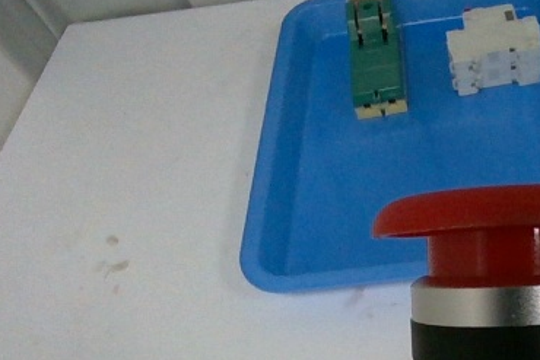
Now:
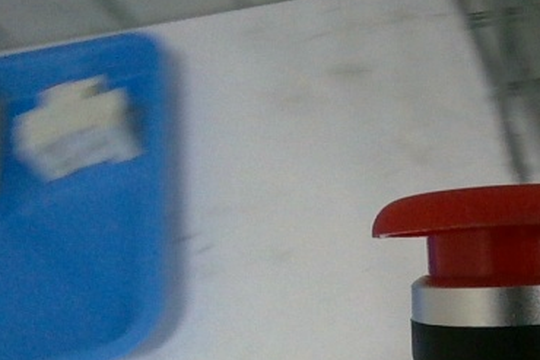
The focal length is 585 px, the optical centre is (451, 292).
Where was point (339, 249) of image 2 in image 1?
hidden
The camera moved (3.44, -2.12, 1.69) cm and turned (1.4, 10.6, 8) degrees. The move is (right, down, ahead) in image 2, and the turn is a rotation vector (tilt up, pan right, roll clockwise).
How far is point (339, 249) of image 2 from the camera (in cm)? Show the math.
Match in image 1: hidden, so can't triangulate
Depth by eye: about 43.0 cm
